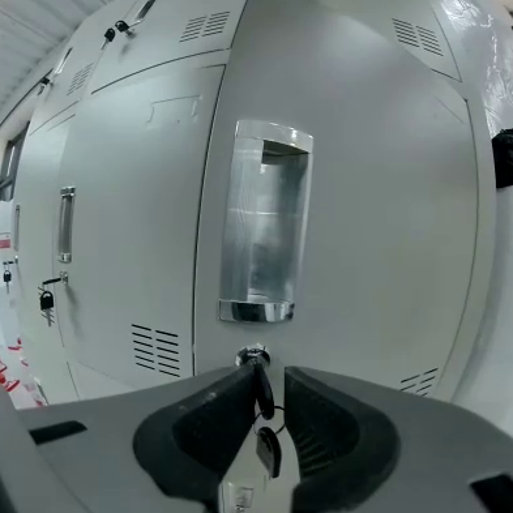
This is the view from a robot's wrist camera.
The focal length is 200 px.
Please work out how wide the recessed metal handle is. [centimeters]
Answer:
Somewhere near 7.7 cm.
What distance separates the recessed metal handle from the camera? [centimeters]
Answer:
Approximately 18.1 cm.
